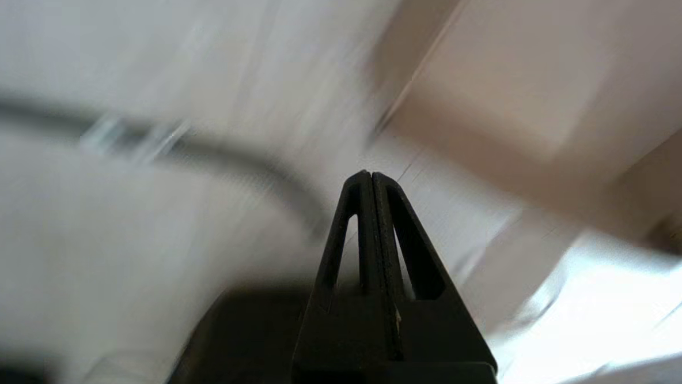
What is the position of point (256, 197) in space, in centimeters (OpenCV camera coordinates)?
(-10.8, 0.7, 47.6)

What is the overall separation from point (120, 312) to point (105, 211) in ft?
0.916

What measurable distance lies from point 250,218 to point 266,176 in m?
0.084

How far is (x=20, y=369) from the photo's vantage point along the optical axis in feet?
2.946

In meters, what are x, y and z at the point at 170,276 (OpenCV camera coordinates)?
(-0.279, 0.137, 0.602)

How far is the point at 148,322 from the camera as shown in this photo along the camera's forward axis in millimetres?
705

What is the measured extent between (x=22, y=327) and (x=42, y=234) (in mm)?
363

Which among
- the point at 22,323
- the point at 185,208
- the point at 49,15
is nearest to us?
the point at 49,15

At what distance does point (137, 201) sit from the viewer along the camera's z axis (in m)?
0.497

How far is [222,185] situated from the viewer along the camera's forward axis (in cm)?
47.1

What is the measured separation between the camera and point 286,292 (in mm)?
599

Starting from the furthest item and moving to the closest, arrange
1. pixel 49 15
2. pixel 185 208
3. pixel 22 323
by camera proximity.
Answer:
pixel 22 323, pixel 185 208, pixel 49 15

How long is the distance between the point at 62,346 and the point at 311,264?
2.150 ft

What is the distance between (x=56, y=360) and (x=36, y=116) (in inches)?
28.68

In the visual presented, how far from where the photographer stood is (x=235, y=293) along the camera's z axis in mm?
616

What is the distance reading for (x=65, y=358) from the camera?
0.839m

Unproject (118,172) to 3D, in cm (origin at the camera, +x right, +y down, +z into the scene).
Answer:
(-28.0, -2.4, 46.6)

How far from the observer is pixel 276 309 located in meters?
0.557

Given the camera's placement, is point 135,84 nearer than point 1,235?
Yes

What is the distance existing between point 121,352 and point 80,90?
0.648 m

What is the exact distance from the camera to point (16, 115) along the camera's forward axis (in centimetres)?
41.1

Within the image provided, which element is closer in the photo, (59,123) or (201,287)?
(59,123)
